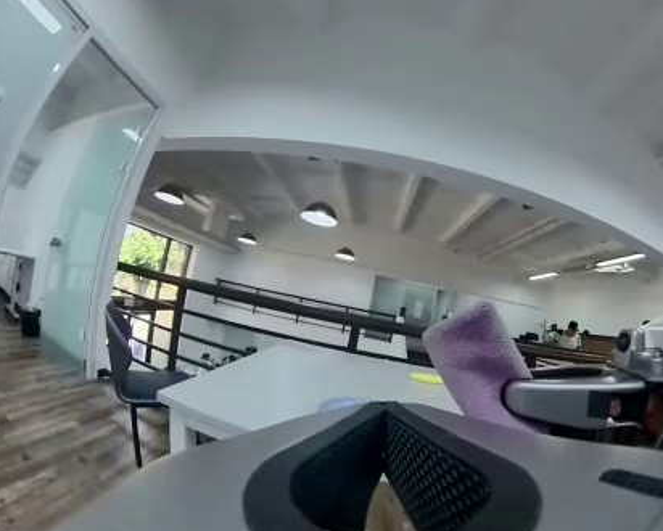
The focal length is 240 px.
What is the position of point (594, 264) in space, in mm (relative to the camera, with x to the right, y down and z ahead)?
(5628, -142, 3424)

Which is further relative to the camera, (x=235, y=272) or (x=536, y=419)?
(x=235, y=272)

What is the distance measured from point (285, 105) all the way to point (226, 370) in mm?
2107

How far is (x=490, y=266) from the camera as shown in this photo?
19.267ft

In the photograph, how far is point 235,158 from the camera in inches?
198.05

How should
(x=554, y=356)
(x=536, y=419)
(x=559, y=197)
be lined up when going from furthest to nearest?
(x=559, y=197), (x=554, y=356), (x=536, y=419)

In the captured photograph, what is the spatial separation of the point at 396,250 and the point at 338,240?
1.597m

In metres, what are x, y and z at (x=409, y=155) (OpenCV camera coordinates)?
(0.562, -0.845, 1.695)

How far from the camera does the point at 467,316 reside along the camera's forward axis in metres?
0.162

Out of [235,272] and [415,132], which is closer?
[415,132]

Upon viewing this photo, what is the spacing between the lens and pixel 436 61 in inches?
71.58

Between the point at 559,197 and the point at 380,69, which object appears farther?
the point at 380,69

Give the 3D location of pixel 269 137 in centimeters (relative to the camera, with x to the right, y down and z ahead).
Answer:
(-52.5, -103.7, 189.8)

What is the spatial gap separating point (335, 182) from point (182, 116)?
3.650 metres

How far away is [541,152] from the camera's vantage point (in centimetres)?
155.2

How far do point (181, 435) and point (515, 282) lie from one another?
296.67 inches

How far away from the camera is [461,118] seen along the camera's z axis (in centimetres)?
170.8

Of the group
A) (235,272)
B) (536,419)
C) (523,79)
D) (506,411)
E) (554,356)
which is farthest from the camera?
(235,272)

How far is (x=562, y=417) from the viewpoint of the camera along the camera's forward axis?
9.3 cm

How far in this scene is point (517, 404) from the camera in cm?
12.2

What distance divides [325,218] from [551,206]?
276.4 cm

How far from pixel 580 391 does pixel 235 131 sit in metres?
2.456

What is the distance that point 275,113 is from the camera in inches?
76.97
